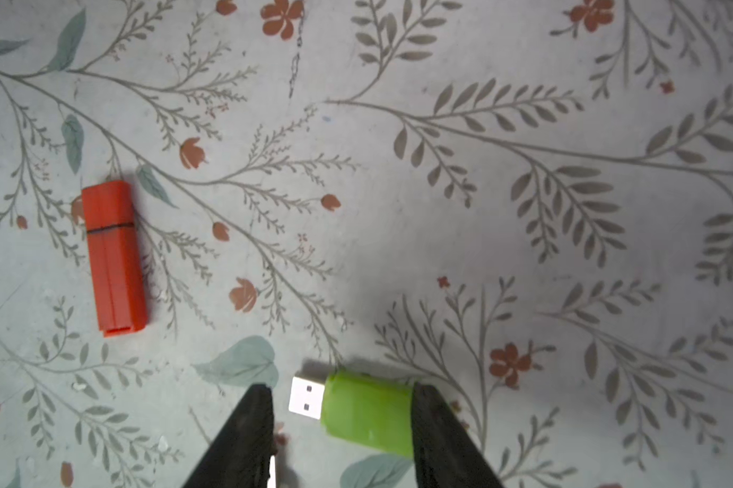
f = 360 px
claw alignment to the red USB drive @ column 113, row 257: Left: 9 cm, up: 1 cm
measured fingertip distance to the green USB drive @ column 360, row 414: 3 cm
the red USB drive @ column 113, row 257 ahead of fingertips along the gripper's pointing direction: 5 cm
